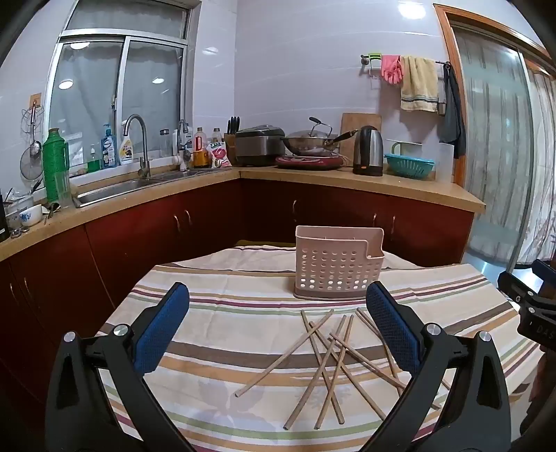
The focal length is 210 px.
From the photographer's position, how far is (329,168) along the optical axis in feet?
3.349

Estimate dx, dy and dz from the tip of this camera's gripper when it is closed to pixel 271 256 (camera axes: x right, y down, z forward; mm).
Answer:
(-22, 59, 506)

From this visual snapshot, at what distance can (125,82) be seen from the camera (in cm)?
92.7

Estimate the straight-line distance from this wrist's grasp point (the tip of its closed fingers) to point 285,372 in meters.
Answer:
0.234

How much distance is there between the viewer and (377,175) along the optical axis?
0.877 meters

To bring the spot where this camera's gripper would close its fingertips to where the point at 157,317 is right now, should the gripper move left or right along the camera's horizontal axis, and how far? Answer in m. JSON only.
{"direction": "left", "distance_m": 0.053}

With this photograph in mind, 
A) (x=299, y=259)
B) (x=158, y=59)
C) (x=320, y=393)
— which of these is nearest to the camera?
(x=320, y=393)

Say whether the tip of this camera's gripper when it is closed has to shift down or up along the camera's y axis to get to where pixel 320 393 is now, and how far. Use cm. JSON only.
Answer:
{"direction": "down", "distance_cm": 20.4}

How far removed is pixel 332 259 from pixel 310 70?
1.400 m

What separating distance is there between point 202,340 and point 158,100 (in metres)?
1.609

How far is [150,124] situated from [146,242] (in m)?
1.022

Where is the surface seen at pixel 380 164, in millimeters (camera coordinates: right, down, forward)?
(460, -274, 868)

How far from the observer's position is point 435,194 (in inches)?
23.75

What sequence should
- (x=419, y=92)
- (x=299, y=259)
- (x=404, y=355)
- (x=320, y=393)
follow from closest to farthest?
1. (x=404, y=355)
2. (x=320, y=393)
3. (x=299, y=259)
4. (x=419, y=92)

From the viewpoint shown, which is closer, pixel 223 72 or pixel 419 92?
pixel 419 92

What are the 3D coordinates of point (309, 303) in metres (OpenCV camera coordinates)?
(0.064, 0.163, 0.421)

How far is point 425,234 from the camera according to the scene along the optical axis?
2.216 ft

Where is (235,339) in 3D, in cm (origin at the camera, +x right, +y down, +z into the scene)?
(-7.5, 19.9, 33.1)

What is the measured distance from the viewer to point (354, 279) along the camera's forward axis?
406 mm

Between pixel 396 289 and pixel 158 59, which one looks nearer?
pixel 396 289

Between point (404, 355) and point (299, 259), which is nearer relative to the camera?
point (404, 355)

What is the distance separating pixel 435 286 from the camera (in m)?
0.426

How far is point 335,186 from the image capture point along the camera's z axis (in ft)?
2.702

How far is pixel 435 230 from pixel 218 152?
1.214m

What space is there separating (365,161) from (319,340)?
77.8cm

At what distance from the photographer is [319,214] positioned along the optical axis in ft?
2.949

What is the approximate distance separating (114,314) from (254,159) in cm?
101.9
